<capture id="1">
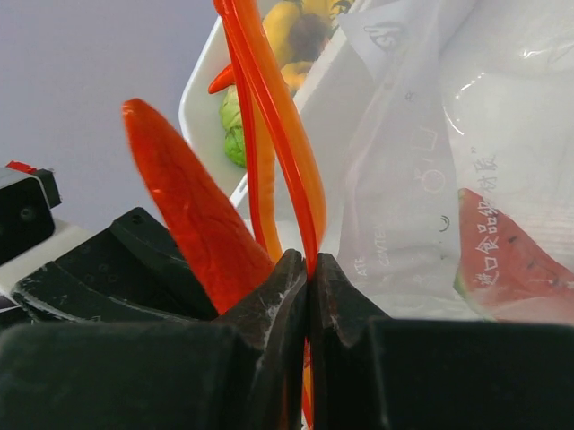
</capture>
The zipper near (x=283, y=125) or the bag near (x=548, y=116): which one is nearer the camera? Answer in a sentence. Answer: The zipper is nearer the lens.
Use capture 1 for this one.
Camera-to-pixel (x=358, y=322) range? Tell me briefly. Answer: Maybe 0.081 meters.
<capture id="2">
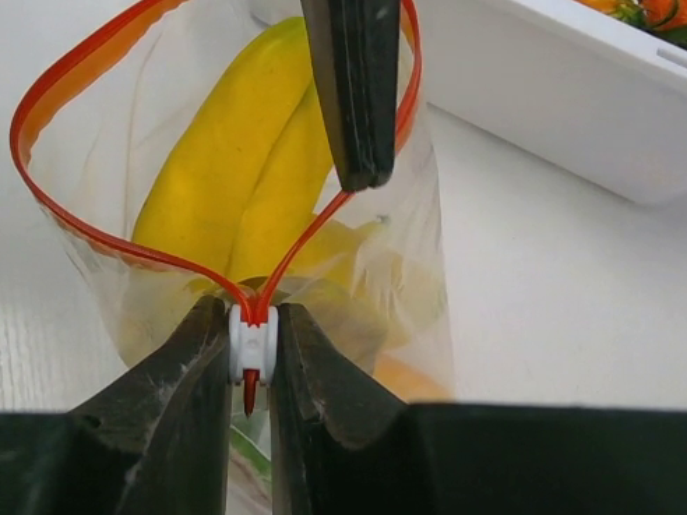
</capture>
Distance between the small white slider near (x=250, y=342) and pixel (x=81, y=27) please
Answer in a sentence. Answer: The distance is about 0.432 meters.
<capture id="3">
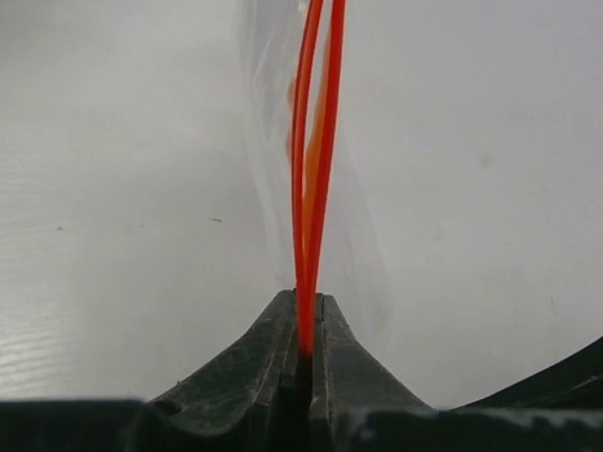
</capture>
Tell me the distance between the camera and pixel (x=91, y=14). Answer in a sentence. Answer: I'd estimate 0.369 meters.
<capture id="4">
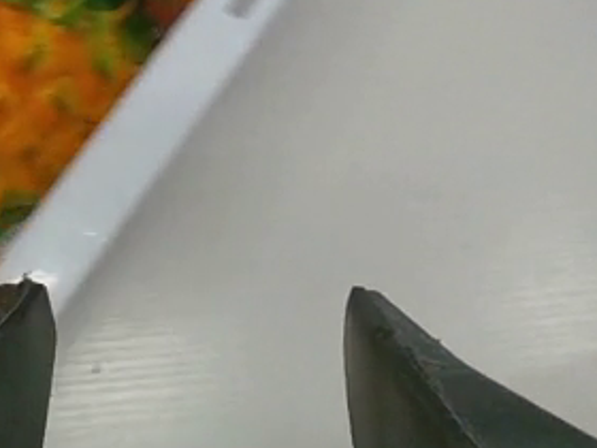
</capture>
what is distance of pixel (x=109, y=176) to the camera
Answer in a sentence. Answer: That's 0.269 meters.
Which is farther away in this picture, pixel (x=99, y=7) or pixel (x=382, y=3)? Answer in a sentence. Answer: Pixel (x=382, y=3) sits farther back.
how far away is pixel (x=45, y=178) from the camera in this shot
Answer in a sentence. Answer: That's 0.339 meters.
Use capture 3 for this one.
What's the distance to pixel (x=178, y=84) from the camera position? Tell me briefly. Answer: Approximately 0.382 meters.
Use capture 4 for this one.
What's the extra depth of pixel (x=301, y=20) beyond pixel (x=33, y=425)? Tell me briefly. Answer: By about 0.322 meters.
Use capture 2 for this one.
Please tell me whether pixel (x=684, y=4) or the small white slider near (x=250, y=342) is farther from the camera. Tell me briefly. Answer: Pixel (x=684, y=4), by depth.
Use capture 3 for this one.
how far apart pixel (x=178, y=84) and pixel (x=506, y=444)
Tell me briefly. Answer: 0.379 meters or so.
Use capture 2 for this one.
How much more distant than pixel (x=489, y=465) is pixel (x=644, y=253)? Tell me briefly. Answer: Roughly 0.444 meters farther from the camera.
